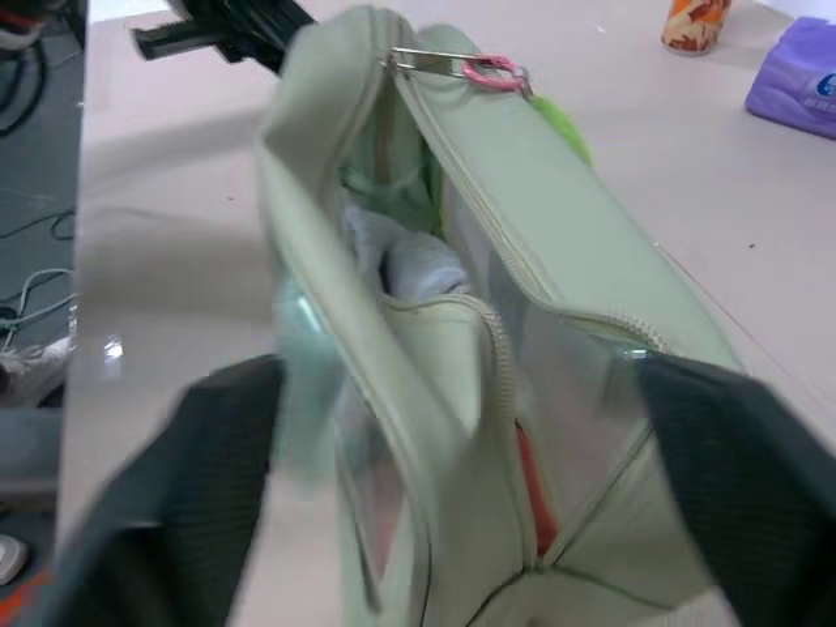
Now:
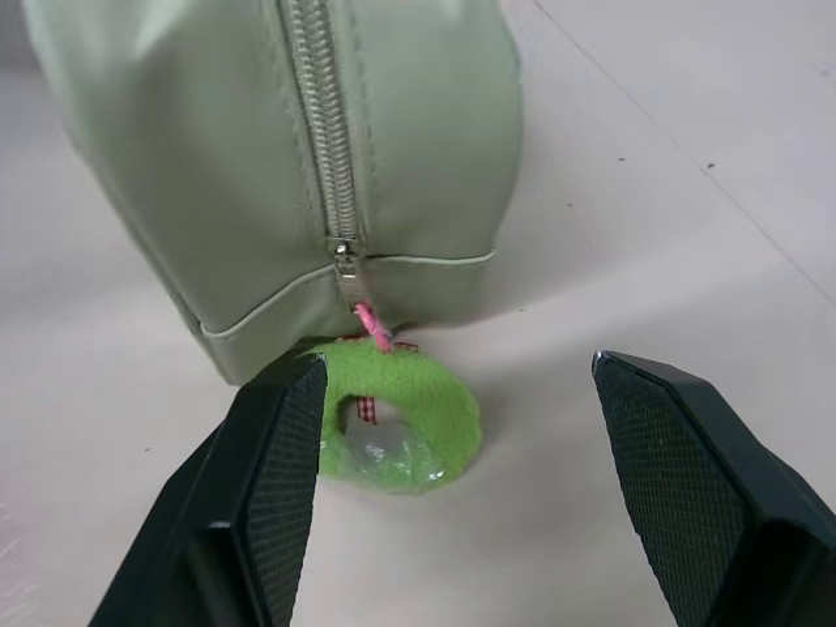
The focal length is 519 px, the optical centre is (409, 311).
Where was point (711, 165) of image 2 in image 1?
out of view
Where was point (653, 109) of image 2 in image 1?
[821, 384]
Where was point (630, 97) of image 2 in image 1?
[792, 368]
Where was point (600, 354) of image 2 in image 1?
on the gripper
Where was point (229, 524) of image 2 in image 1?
on the gripper
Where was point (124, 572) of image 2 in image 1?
on the gripper
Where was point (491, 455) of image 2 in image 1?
out of view
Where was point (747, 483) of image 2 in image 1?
on the gripper
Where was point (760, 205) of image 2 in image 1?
out of view
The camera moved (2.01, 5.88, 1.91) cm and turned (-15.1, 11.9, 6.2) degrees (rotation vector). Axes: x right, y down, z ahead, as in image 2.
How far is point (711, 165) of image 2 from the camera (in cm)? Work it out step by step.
Match in image 1: out of view, so can't triangulate
Estimated depth ≈ 29.0 cm
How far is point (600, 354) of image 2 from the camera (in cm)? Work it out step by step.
Match in image 1: it moves with the camera, so can't triangulate
Estimated depth ≈ 10.3 cm
